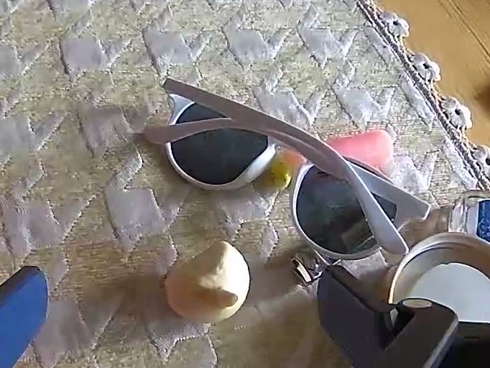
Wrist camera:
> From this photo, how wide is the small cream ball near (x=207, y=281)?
31 millimeters.
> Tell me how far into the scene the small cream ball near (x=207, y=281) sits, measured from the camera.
179 millimeters.
